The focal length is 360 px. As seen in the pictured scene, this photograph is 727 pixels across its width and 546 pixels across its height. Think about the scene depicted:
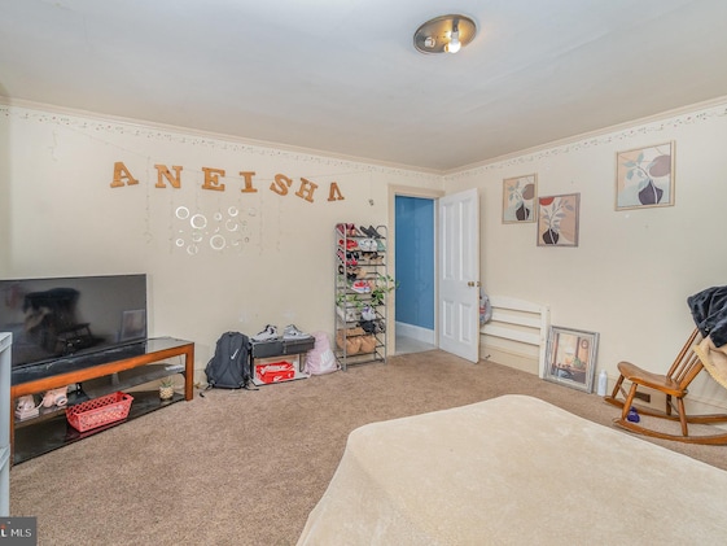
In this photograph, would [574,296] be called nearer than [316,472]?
No

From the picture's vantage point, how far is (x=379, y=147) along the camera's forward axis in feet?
12.5

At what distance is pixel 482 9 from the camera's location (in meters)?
1.69

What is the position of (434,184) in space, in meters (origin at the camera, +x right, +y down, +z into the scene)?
(0.97, -1.19, 4.83)

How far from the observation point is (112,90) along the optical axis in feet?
8.26

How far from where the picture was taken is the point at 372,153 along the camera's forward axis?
4.05 meters

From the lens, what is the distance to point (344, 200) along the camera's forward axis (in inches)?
164

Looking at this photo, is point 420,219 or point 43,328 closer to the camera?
point 43,328

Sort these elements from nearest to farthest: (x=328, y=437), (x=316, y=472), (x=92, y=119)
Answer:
(x=316, y=472), (x=328, y=437), (x=92, y=119)

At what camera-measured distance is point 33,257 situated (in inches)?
108

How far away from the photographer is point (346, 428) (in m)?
2.55

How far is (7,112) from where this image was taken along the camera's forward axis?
104 inches

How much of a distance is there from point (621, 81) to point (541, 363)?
8.55ft

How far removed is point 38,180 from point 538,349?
15.6 ft

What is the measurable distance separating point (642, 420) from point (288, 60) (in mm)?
3579

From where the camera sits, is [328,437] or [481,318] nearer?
[328,437]

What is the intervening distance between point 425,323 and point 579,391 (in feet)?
7.25

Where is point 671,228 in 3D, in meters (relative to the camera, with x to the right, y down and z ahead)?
(2.50, -0.36, 2.90)

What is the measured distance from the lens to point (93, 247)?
2.96 meters

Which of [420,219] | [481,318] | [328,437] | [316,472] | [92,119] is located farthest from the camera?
[420,219]

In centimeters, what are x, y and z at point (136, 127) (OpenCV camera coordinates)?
(-198, -127, 311)

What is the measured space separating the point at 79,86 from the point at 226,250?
162 cm

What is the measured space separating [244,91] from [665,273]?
11.8ft
